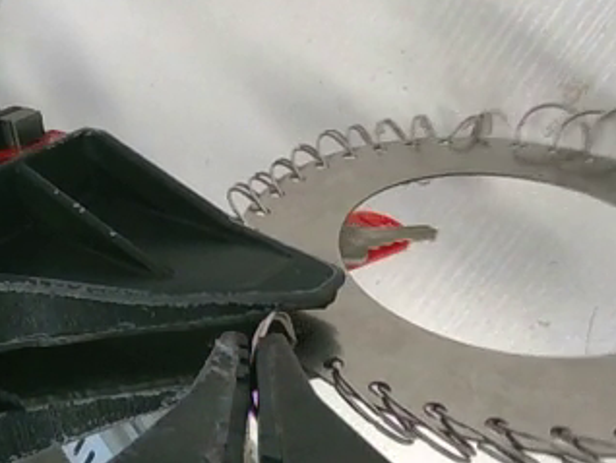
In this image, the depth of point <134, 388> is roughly 160 mm.
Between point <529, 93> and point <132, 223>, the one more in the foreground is point <132, 223>.
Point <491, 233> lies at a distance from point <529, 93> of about 49 mm.
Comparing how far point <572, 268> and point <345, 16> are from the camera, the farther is point <345, 16>.
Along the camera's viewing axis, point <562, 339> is 258 mm out.
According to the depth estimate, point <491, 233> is 271 mm from the camera.
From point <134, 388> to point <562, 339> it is 158 mm.
